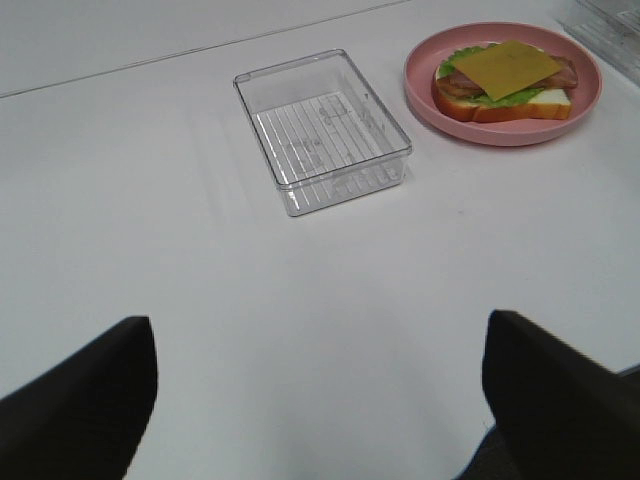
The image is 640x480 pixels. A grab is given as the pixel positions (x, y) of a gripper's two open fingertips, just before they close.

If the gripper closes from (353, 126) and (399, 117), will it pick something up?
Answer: Yes

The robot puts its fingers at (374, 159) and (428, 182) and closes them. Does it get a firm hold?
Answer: Yes

